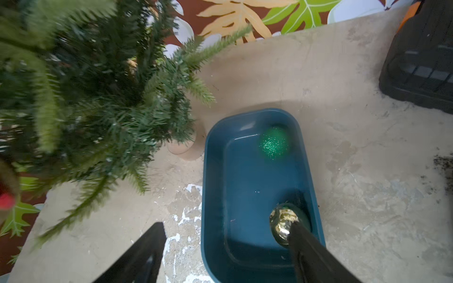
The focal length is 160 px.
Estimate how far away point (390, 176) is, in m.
0.24
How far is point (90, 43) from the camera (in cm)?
15.9
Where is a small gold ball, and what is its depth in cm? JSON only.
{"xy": [282, 222], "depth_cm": 22.4}
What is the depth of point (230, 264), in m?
0.25
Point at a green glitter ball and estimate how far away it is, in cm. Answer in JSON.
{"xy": [274, 143], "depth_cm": 27.6}
